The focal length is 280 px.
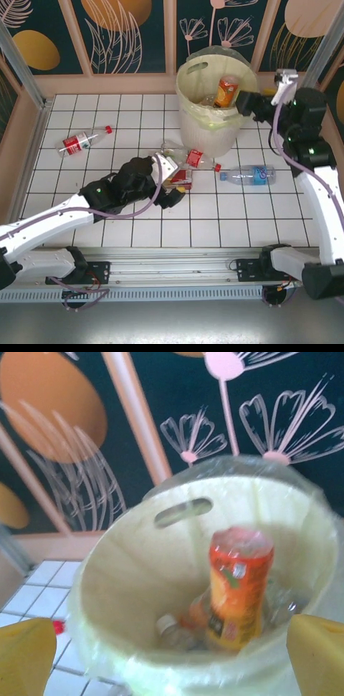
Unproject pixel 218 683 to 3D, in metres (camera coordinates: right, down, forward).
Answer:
(0.030, 0.104, 0.182)

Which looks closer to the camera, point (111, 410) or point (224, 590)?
point (224, 590)

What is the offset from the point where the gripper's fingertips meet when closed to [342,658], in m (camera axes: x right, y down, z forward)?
(0.040, -0.004, -0.027)

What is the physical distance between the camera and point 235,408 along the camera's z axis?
1.447 ft

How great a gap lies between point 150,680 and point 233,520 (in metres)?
0.261

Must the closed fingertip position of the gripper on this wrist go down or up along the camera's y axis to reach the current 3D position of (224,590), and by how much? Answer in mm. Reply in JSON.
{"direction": "down", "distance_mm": 32}

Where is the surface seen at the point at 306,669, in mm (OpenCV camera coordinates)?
(39, 42, 82)

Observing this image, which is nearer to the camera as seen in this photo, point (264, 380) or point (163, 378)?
point (264, 380)

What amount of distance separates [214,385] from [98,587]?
0.335 metres

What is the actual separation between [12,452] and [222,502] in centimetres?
52.1

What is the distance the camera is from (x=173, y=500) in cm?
40.5

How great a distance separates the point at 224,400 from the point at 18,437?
0.449 meters

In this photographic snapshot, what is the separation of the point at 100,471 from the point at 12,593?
524mm

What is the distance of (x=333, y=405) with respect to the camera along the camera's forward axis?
0.400 m

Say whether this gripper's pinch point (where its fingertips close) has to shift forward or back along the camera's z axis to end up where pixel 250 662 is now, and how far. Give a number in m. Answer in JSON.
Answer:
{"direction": "forward", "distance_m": 0.087}

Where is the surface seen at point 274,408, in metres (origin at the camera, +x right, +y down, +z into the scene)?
(0.152, -0.171, 0.425)

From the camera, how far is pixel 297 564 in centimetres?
35.0

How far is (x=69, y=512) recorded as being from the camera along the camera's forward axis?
0.724m

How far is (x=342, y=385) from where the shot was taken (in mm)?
382

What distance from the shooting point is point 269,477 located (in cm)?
34.1

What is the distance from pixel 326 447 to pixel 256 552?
272mm

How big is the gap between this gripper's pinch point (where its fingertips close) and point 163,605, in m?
0.364

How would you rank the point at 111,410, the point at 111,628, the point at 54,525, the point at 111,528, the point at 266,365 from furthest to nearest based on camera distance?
the point at 54,525, the point at 111,410, the point at 266,365, the point at 111,528, the point at 111,628

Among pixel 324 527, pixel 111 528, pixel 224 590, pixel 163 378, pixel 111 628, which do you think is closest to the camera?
pixel 324 527

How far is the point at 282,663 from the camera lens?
7.09 inches

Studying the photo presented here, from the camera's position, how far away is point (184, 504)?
41.0cm

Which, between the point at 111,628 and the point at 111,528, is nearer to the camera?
the point at 111,628
